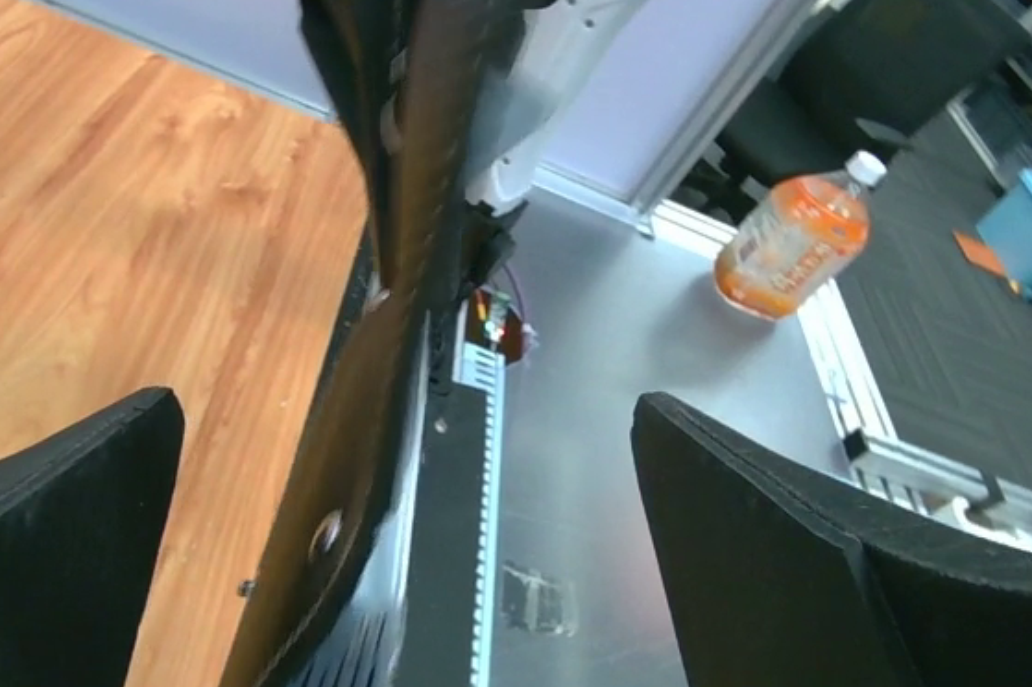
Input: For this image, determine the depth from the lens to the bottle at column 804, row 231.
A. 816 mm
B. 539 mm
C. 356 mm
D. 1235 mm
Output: A
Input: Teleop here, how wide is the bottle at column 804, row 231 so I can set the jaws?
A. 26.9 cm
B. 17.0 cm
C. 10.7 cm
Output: C
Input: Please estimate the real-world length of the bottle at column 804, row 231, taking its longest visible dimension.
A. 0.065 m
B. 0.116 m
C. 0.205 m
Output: C
